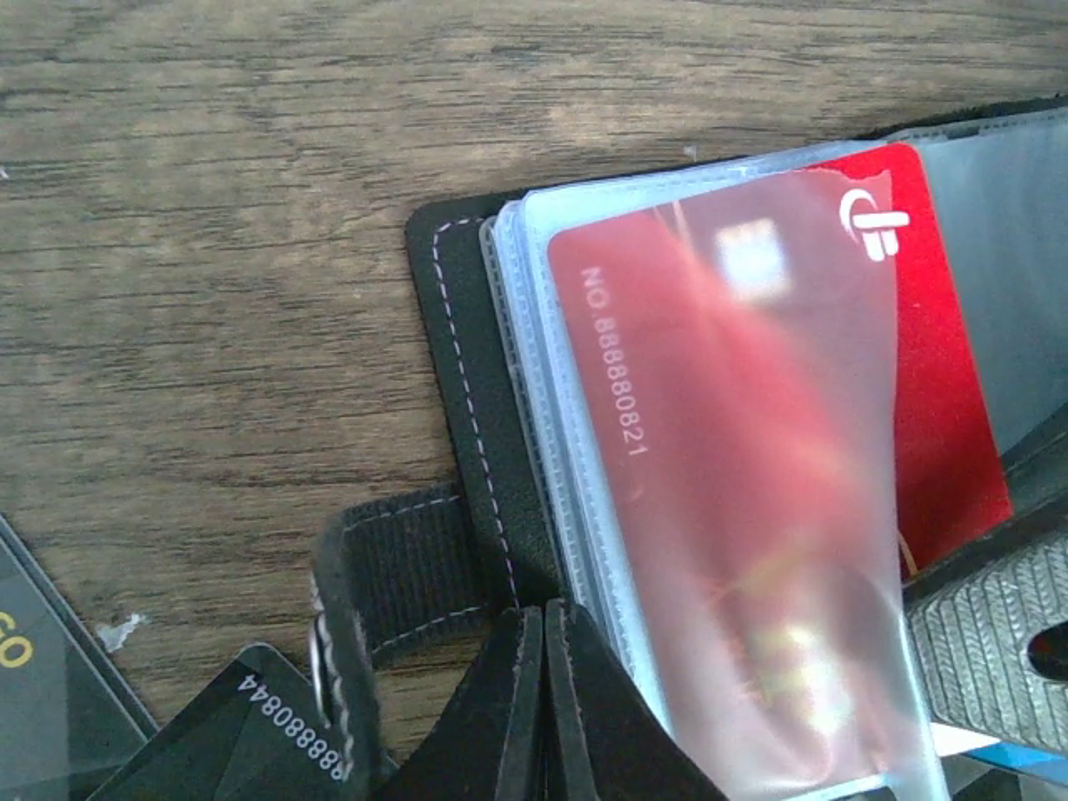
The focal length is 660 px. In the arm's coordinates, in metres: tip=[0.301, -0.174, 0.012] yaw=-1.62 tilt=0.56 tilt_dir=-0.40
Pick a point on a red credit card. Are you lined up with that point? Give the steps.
Red credit card: at (761, 321)
Going straight down, the gripper lands at: (539, 637)
Offset right in the picture ≈ 0.032 m
Offset up in the picture ≈ 0.047 m
Picture right, in the arm's axes = (cos(yaw), sin(yaw)) = (cos(-1.62), sin(-1.62)) = (-0.049, -0.999)
Picture up, in the arm's axes = (-sin(yaw), cos(yaw)) = (0.999, -0.049)
Move = offset right × picture right + offset up × picture up = 0.032 × (-0.049, -0.999) + 0.047 × (0.999, -0.049) = (0.045, -0.034) m
New position = tip + move = (0.301, -0.174) + (0.045, -0.034) = (0.346, -0.208) m
Distance to move = √(0.045² + (-0.034)²) = 0.056 m
Lined up (within 0.02 m)? 0.056 ≥ 0.02, so no
